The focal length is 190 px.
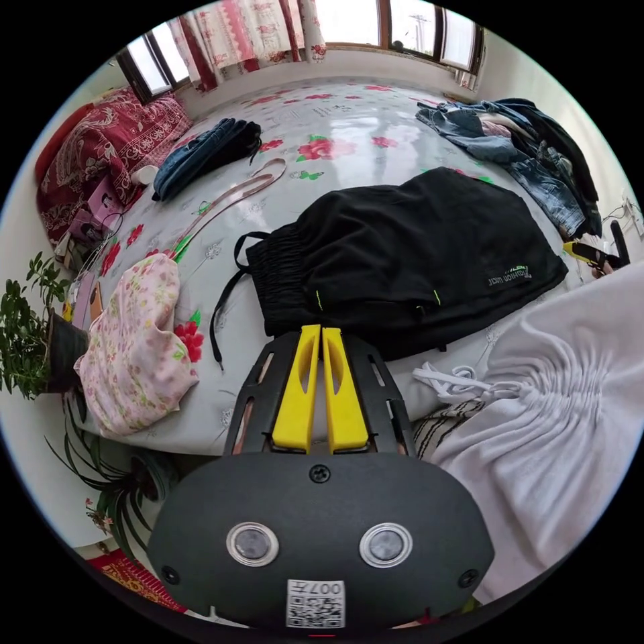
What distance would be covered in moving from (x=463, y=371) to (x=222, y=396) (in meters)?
0.366

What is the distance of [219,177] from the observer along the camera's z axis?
0.381 metres

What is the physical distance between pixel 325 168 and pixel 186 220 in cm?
36.5

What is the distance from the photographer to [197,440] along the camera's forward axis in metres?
0.240

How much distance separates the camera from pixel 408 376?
0.241 meters

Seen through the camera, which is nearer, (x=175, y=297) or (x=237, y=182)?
(x=175, y=297)

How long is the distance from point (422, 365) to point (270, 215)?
37.8 cm

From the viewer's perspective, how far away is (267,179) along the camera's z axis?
35.0 centimetres

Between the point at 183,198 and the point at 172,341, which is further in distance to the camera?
the point at 183,198

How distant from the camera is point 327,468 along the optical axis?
47 mm

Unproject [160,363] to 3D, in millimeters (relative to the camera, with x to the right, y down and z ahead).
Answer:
(-250, 53, 216)

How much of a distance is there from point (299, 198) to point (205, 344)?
0.332 metres

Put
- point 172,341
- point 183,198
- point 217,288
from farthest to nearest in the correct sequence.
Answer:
point 183,198, point 217,288, point 172,341

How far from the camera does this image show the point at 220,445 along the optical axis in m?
0.239

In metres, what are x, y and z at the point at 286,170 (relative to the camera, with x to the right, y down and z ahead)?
(-0.097, -0.390, 0.359)

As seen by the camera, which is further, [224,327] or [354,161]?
[354,161]

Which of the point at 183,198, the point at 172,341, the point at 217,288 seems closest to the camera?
the point at 172,341

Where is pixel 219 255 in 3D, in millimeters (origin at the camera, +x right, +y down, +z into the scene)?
(-205, -141, 313)

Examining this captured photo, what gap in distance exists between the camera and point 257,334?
0.269m

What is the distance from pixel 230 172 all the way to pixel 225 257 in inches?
12.96

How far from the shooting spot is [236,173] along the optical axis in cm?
37.5

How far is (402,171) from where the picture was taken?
33.2 cm

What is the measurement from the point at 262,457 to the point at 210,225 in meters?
0.460
